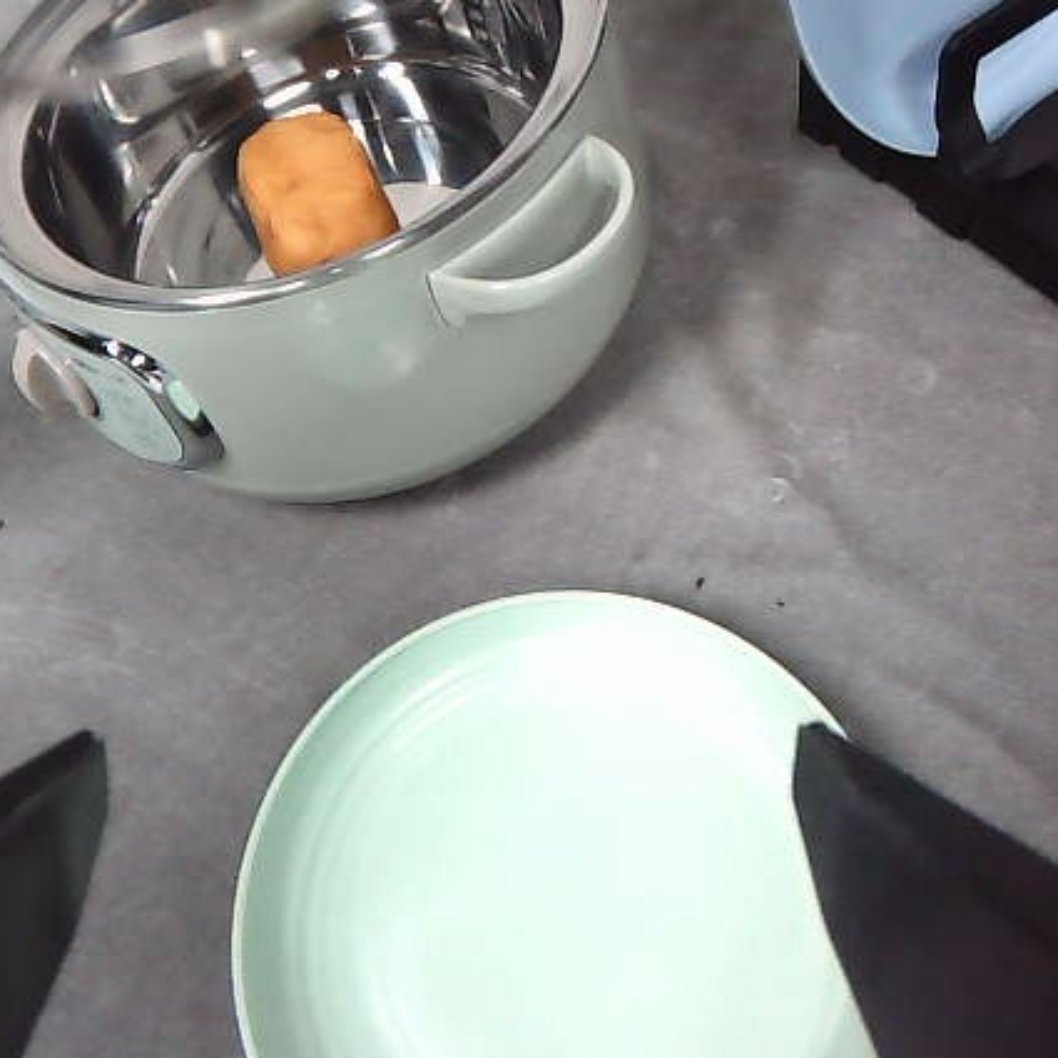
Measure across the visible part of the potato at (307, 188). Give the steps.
Actual size ≈ 4.8 cm
Edge pixels: (251, 214), (369, 161)
Size in pixels = sqrt((369 - 251)^2 + (214 - 161)^2) = 129 px
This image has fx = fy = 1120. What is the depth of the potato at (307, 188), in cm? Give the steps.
Depth = focal length * actual size / size in pixels = 1120 * 4.8 / 129 = 41.7 cm
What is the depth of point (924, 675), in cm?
36.6
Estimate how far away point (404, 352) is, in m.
0.361
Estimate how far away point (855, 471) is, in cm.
41.0
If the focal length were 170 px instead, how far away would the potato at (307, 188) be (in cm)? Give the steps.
Depth = focal length * actual size / size in pixels = 170 * 4.8 / 129 = 6.3 cm
